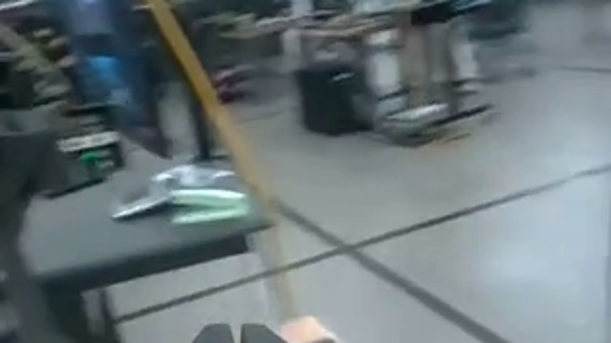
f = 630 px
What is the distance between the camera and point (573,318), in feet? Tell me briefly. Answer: Along the camera's viewing axis, point (573,318) is 8.4 ft out.
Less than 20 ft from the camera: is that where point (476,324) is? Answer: Yes.
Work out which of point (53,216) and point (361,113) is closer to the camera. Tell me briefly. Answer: Depth-wise, of point (53,216) and point (361,113), the nearer is point (53,216).
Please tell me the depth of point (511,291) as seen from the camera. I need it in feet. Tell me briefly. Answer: Point (511,291) is at a depth of 9.2 ft.
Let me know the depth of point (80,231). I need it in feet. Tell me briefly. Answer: From the lens, point (80,231) is about 3.7 ft away.
